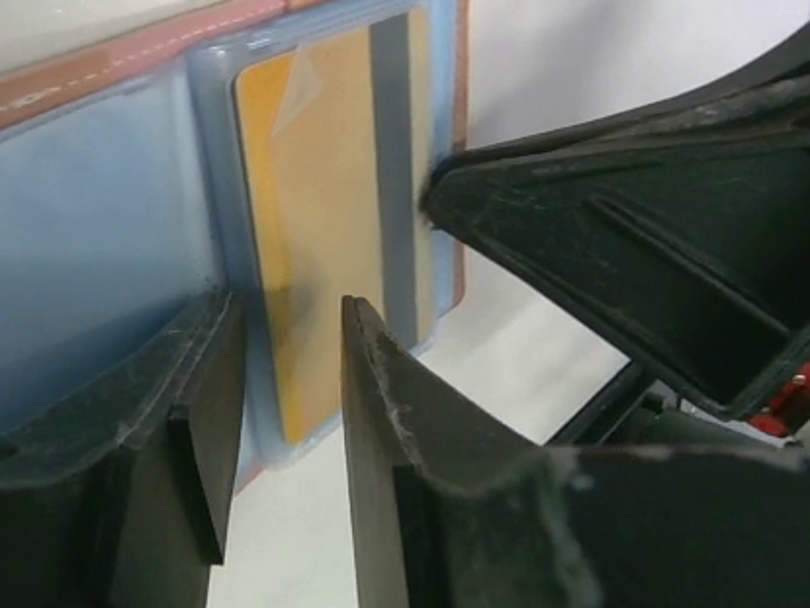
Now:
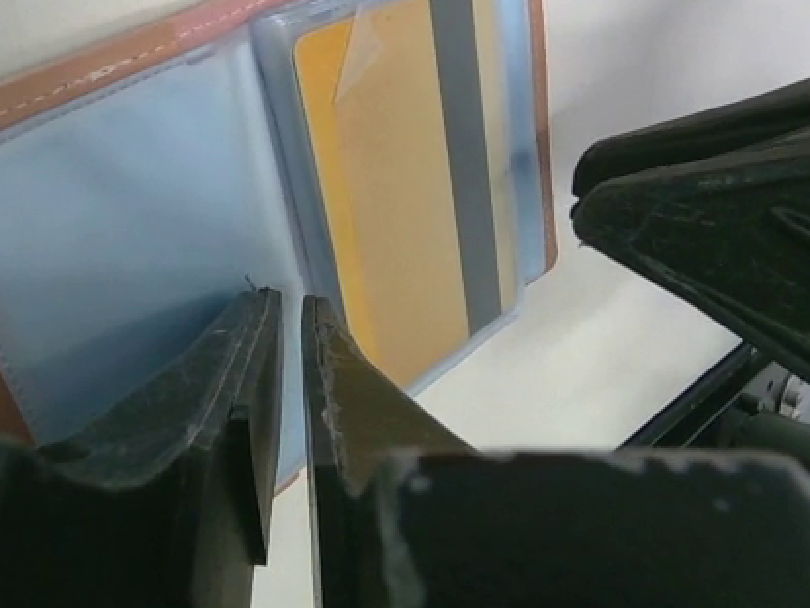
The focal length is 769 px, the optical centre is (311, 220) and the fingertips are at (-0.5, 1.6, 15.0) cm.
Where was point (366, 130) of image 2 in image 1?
[303, 162]
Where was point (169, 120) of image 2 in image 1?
[102, 151]
